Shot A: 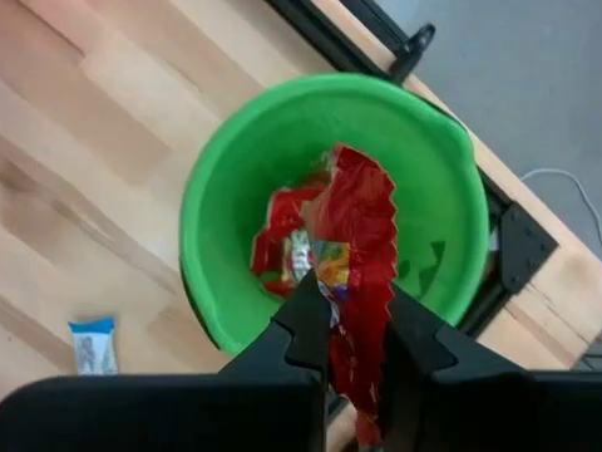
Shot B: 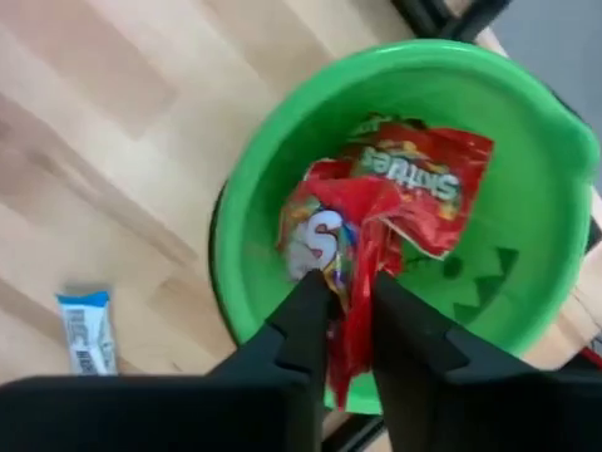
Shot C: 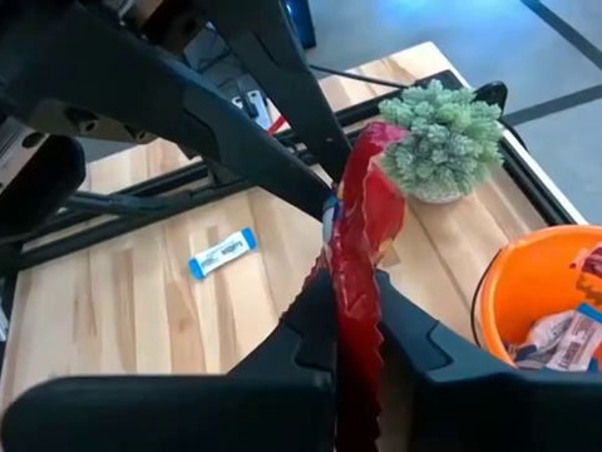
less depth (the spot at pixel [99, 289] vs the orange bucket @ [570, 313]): The orange bucket @ [570, 313]
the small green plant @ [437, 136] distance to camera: 438 mm
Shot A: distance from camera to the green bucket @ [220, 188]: 233 mm
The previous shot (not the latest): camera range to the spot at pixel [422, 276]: 265 mm
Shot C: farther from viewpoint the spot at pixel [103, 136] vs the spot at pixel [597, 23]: The spot at pixel [597, 23]
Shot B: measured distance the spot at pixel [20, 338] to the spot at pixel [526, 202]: 341 mm
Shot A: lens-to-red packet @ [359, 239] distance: 90 mm
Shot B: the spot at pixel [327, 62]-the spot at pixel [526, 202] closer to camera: The spot at pixel [526, 202]
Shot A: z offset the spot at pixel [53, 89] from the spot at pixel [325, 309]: 239 mm
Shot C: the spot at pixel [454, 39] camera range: 2080 mm
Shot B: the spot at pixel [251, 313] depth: 170 mm
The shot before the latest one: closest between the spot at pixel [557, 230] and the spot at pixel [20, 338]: The spot at pixel [557, 230]
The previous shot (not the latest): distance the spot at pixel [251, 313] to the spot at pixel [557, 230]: 149 mm
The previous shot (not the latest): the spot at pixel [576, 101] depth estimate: 1203 mm
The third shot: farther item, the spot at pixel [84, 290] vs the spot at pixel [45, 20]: The spot at pixel [84, 290]
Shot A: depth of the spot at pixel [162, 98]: 329 mm
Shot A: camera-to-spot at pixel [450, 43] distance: 1186 mm
